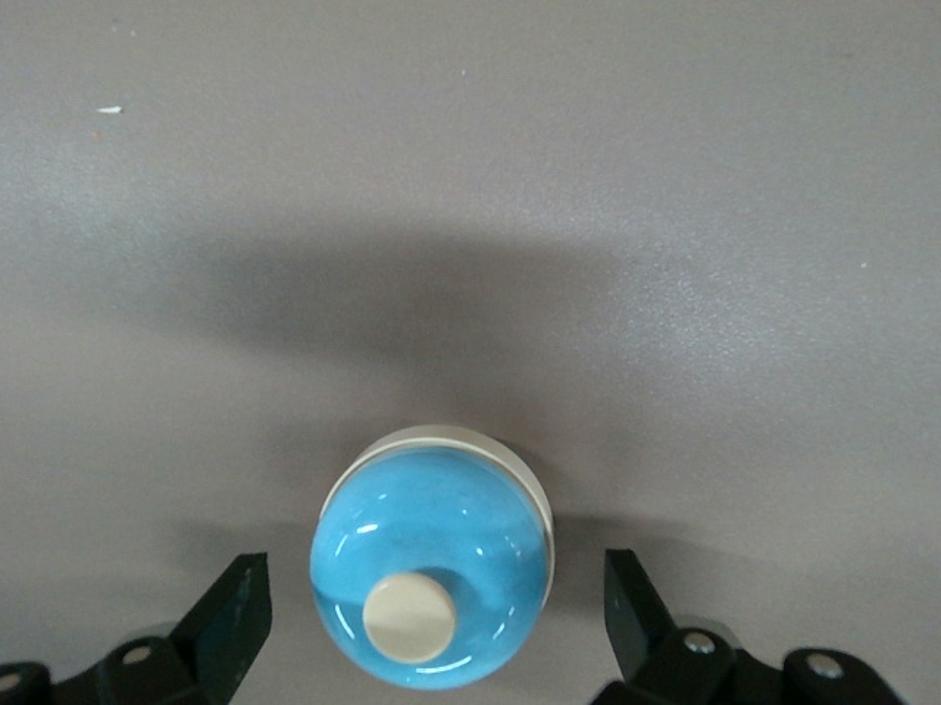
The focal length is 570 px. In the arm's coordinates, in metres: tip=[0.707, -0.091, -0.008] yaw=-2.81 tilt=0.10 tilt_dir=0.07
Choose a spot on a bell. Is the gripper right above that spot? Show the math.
Bell: at (433, 561)
Going straight down, the gripper lands at: (436, 561)
Offset right in the picture ≈ 0.006 m
Offset up in the picture ≈ 0.019 m
Picture right, in the arm's axes = (cos(yaw), sin(yaw)) = (cos(-2.81), sin(-2.81)) = (-0.946, -0.326)
Picture up, in the arm's axes = (-sin(yaw), cos(yaw)) = (0.326, -0.946)
Move = offset right × picture right + offset up × picture up = 0.006 × (-0.946, -0.326) + 0.019 × (0.326, -0.946) = (0.001, -0.020) m
Goal = tip + move = (0.707, -0.091) + (0.001, -0.020) = (0.708, -0.111) m
Distance to move = √(0.001² + (-0.020)²) = 0.02002 m
Lined up (within 0.02 m)? 0.02002 ≥ 0.02, so no
